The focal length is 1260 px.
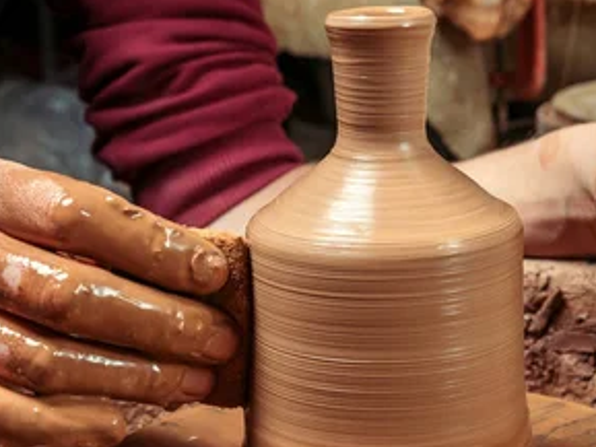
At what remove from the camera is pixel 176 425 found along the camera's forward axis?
4.15 ft

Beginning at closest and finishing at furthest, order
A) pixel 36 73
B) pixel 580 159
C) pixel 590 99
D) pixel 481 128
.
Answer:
1. pixel 580 159
2. pixel 590 99
3. pixel 481 128
4. pixel 36 73

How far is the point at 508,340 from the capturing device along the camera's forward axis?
1049 millimetres

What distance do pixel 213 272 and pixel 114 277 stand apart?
0.08 m

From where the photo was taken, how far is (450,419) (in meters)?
1.01

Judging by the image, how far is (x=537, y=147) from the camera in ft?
4.85

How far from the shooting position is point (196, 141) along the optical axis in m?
1.74

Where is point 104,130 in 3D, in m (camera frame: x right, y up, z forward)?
(-0.28, 0.13, 1.83)

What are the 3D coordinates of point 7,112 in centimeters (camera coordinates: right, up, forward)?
(-81, 31, 353)

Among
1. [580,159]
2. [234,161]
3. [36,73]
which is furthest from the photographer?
[36,73]

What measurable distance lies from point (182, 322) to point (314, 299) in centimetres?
11

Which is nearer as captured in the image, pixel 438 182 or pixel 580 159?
pixel 438 182

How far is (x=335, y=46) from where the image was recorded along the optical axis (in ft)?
3.49

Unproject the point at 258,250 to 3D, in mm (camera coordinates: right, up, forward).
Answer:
(-33, -22, 1045)

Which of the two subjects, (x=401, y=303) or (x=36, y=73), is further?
(x=36, y=73)

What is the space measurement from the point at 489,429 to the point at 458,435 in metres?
0.03

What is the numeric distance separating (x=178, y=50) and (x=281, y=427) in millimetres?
839

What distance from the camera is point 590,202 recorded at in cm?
140

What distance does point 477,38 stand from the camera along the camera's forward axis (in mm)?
2877

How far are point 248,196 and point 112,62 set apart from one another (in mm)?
279

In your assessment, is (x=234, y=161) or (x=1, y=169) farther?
(x=234, y=161)

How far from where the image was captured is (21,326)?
3.25 ft

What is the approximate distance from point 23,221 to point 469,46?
2.14 meters
